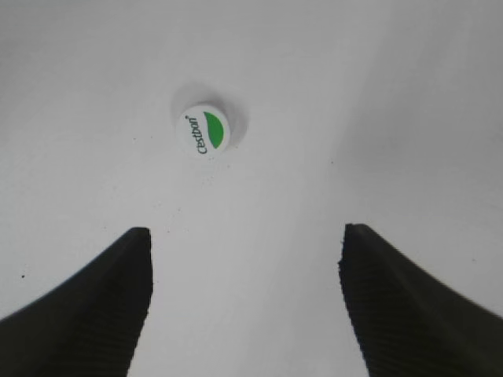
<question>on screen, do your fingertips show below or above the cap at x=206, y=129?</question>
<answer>below</answer>
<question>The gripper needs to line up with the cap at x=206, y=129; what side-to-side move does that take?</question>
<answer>left by 2.1 cm</answer>
